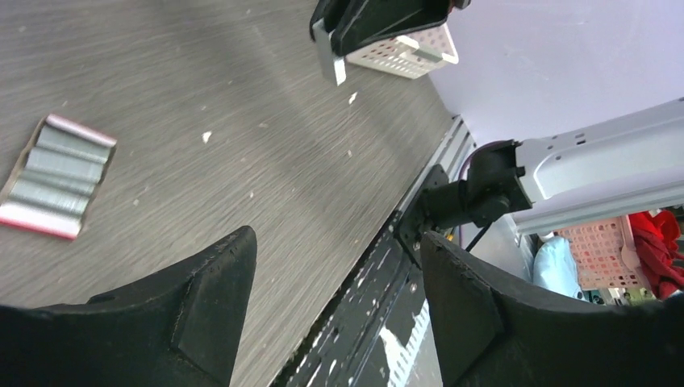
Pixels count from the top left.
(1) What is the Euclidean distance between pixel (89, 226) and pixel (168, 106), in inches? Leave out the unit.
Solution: 4.5
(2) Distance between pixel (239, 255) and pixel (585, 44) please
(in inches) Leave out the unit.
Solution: 27.4
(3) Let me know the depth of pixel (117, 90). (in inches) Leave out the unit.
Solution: 10.1
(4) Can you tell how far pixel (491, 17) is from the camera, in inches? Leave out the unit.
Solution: 24.4
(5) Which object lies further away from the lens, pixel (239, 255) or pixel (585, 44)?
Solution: pixel (585, 44)
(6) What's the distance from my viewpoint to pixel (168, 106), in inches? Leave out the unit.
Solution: 11.1
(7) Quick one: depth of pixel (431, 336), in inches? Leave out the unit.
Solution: 17.4
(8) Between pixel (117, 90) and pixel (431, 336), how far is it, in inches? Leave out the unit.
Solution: 16.7
